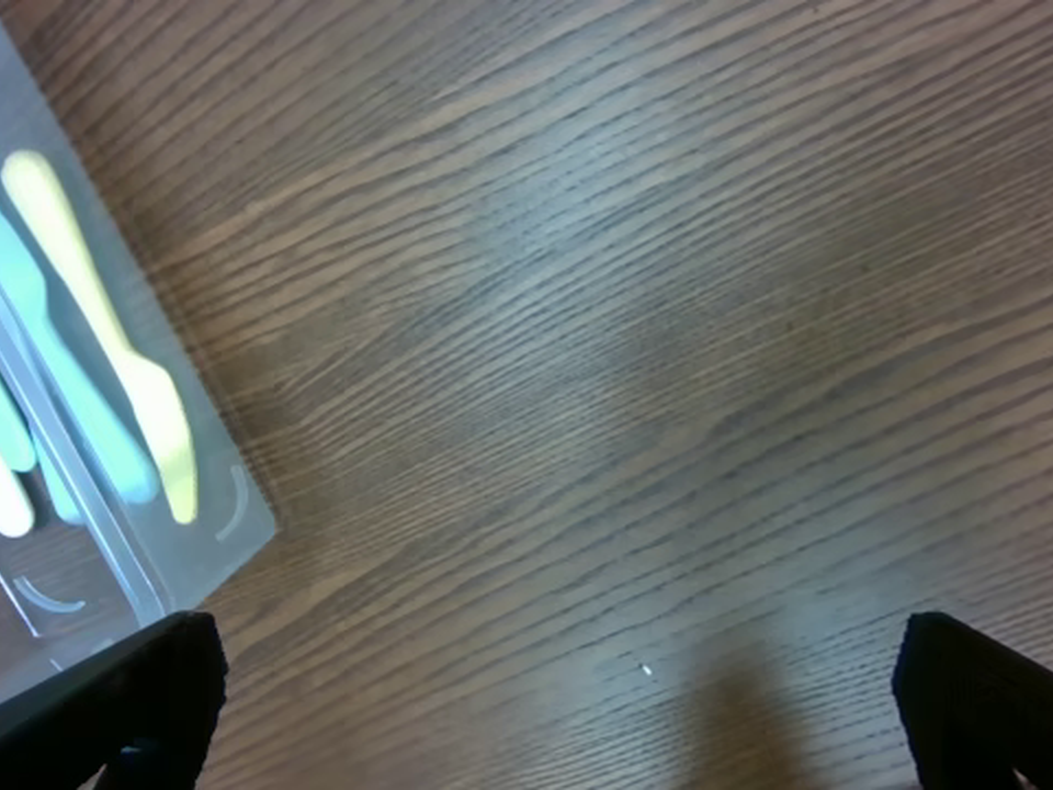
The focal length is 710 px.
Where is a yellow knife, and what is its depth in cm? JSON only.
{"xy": [31, 178], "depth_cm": 30.3}
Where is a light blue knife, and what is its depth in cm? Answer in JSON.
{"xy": [128, 470], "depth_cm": 32.6}
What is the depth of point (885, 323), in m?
0.27
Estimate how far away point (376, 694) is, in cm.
34.0
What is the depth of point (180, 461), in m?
0.33
